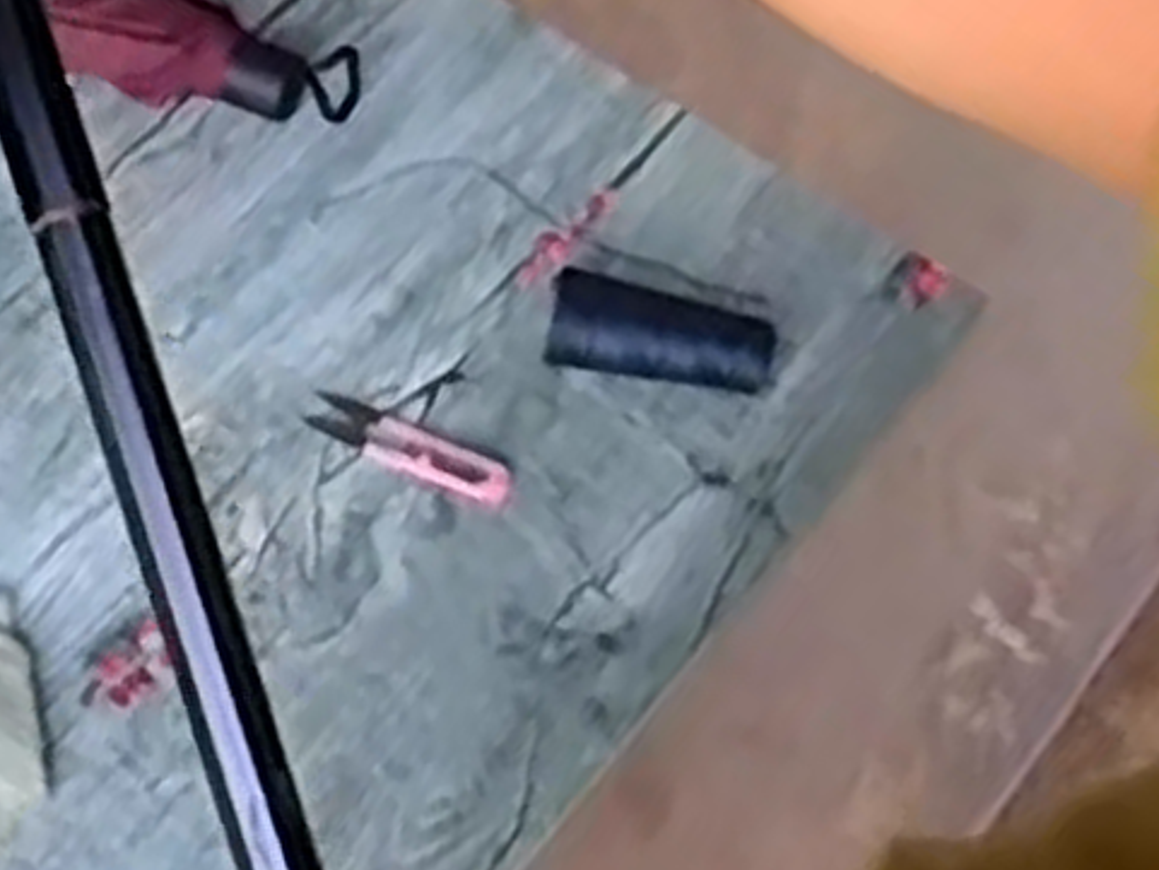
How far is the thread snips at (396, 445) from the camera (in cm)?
86.2
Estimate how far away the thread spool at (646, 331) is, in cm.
87.2
